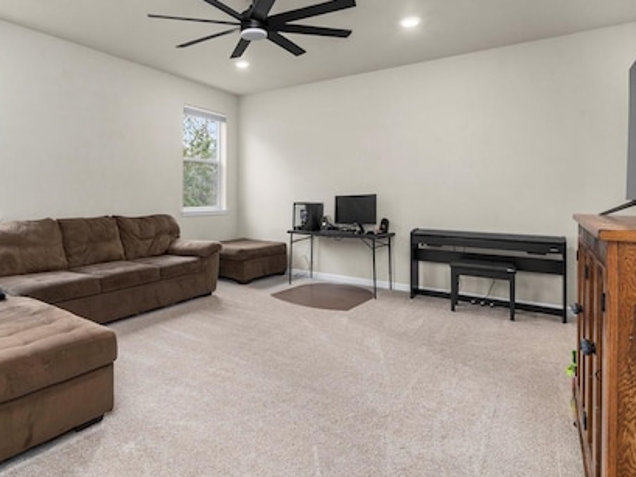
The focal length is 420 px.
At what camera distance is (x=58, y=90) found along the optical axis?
3.79 m

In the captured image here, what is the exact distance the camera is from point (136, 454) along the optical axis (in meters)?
1.84

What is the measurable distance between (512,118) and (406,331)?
252 centimetres

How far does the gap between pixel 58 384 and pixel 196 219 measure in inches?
157

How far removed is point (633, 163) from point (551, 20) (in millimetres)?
2572

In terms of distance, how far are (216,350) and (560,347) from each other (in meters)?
2.55

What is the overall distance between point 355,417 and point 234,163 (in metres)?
4.75

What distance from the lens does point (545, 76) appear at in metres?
4.42

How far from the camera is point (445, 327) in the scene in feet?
12.9

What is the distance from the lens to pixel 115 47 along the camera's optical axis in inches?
160

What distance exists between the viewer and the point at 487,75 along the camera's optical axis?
467cm

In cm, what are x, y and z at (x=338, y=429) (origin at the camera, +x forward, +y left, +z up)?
(218, -8, -93)

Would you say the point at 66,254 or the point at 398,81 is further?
the point at 398,81

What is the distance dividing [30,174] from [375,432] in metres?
3.66

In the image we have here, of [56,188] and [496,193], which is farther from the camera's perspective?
[496,193]

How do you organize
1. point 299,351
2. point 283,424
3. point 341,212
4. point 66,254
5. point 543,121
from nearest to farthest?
1. point 283,424
2. point 299,351
3. point 66,254
4. point 543,121
5. point 341,212

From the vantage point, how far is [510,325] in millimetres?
4050

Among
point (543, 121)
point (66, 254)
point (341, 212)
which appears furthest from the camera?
point (341, 212)

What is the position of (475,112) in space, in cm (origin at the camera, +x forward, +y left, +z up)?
(476, -165, 138)

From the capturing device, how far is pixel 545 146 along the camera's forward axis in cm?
449

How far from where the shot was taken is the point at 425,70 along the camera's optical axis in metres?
4.96

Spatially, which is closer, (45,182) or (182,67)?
(45,182)

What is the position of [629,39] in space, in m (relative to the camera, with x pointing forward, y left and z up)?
(4.07, -2.71, 1.79)
